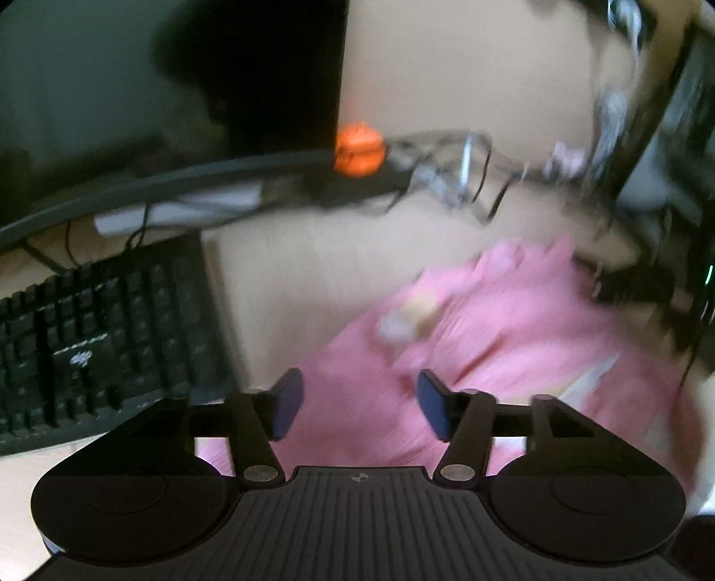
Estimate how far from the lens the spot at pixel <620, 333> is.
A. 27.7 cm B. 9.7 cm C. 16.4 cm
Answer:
A
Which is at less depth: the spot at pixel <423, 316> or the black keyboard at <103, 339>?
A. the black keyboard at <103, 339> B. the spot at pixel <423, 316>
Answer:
A
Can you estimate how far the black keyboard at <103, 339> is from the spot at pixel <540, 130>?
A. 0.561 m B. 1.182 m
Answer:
A
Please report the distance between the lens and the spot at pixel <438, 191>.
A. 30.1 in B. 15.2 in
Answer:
B
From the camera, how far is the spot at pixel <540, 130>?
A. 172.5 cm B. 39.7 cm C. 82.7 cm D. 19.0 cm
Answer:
B
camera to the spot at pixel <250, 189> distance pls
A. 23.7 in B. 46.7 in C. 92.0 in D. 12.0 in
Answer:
D
